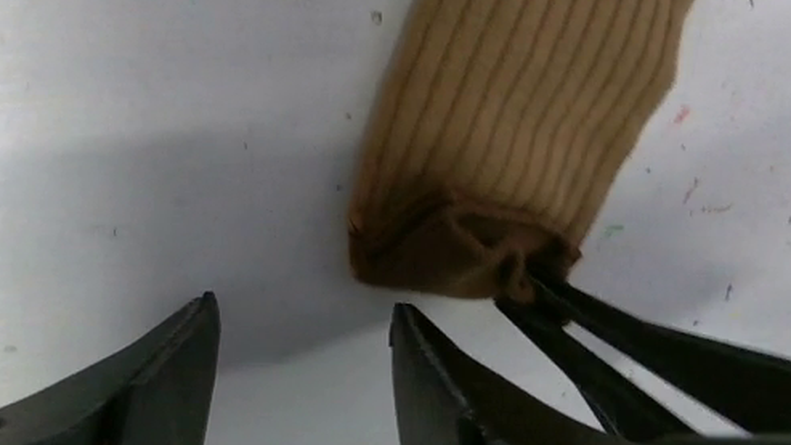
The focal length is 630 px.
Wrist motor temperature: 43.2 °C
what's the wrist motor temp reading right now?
The wrist motor temperature reads 43.2 °C.
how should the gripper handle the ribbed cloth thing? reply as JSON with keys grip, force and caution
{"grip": "pinch a fold of the fabric", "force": "light to moderate", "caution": "don't yank it, the knit could stretch or snag"}
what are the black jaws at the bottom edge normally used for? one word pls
Gripping
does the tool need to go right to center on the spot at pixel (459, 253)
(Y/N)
Y
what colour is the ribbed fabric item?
Brown
